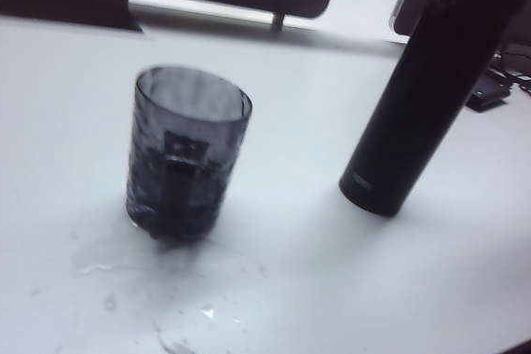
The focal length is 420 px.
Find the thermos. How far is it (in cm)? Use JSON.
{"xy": [424, 92], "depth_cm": 33.9}
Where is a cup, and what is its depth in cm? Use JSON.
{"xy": [187, 153], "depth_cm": 25.7}
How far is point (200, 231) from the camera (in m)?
0.311
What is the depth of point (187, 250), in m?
0.301
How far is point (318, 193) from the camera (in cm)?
40.5
